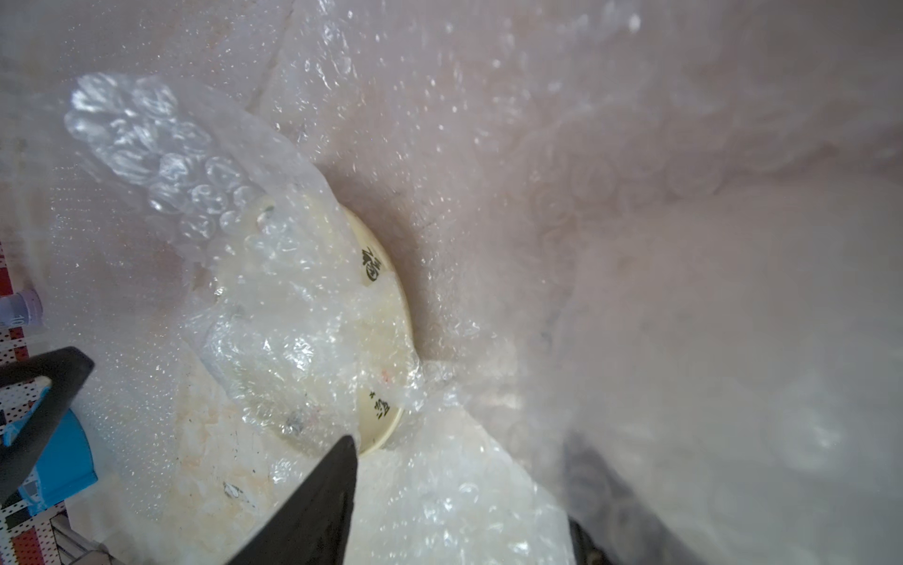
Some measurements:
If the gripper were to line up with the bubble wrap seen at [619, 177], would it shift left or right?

Right

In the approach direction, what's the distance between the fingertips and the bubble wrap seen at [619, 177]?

6.7 cm

